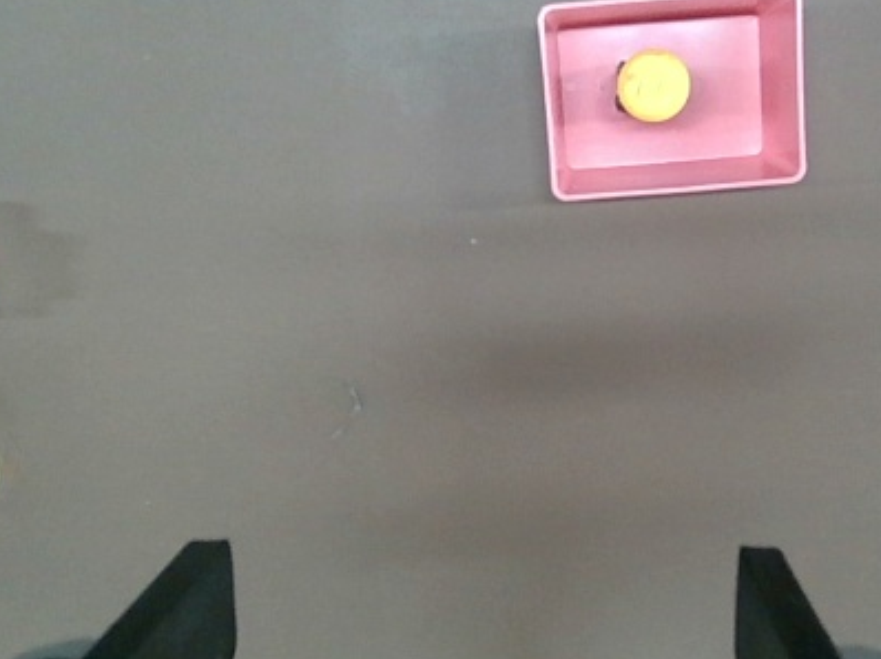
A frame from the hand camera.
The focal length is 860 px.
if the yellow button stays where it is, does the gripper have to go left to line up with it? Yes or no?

no

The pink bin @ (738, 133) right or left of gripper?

right

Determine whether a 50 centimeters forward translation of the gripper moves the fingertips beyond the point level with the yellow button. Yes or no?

yes

